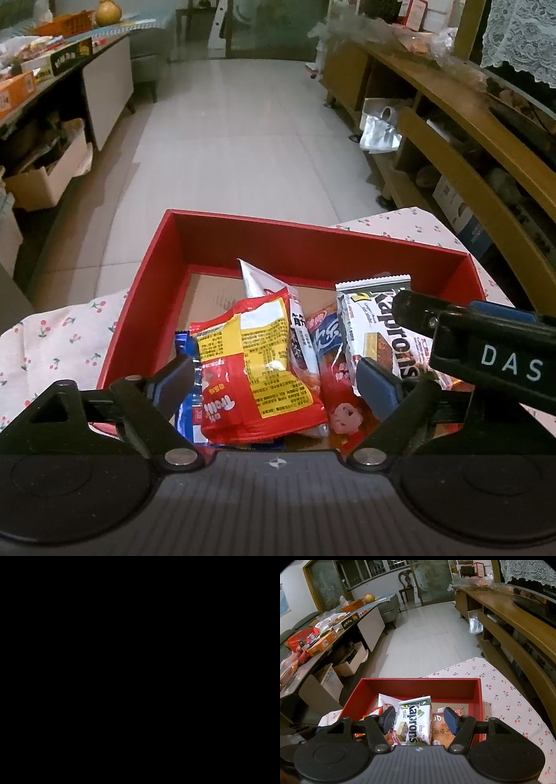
closer to camera (the cherry-print cloth at pixel 504,697 vs the wooden cabinet at pixel 504,611): cherry-print cloth
closest to lens, the long low table at pixel 312,664 or the red box at pixel 418,687: red box
Distance (the surface at 367,697, the red box at pixel 418,687) (centimeters): 14.9
Euclidean distance the surface at 439,576 to the wooden cabinet at pixel 504,611 (centimeters): 215.6
viewer distance to the surface at 412,721 (centimeters): 18.5
